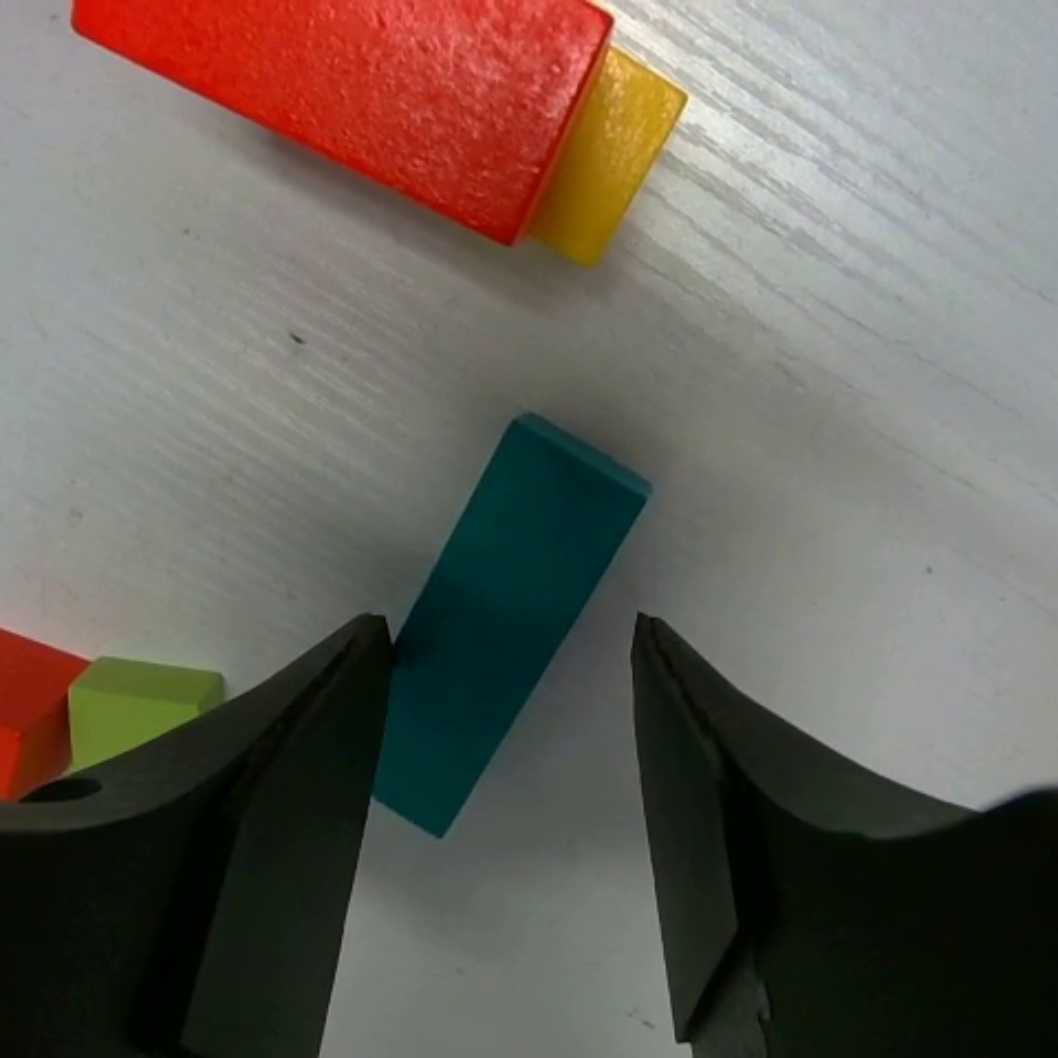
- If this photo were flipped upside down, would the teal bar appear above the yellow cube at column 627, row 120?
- Yes
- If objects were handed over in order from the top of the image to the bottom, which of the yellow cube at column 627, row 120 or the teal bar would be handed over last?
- The teal bar
